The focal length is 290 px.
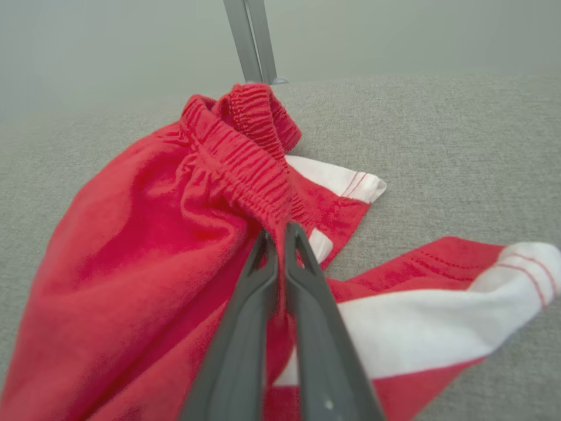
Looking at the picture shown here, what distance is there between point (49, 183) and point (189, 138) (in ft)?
0.65

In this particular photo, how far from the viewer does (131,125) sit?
29.9cm

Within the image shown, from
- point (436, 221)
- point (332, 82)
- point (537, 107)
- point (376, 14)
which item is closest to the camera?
point (436, 221)

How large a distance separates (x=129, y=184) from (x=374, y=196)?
127 mm

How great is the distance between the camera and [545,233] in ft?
0.46

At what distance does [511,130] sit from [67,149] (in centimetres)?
38.7

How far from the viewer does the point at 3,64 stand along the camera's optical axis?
2.204 ft

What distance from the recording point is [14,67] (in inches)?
26.59

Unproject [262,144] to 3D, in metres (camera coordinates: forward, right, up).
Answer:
(0.145, -0.009, 0.033)

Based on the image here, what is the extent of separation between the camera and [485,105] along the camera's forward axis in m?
0.22

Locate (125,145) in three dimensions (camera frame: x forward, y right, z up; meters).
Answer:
(0.266, -0.146, 0.061)

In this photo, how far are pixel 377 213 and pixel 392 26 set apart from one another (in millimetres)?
508

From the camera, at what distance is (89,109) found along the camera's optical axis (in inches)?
14.51

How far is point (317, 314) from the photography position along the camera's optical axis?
2.70 inches

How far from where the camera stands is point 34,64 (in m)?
0.67

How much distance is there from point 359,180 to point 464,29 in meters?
0.53

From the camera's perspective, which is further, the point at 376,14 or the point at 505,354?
the point at 376,14

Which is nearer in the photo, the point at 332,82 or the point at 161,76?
the point at 332,82

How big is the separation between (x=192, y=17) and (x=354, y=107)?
484 mm

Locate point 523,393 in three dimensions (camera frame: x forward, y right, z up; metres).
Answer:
(0.103, 0.088, -0.066)

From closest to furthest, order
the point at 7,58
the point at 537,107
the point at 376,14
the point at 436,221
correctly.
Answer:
the point at 436,221 → the point at 537,107 → the point at 376,14 → the point at 7,58

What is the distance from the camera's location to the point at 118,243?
108 mm

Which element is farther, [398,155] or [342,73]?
[342,73]
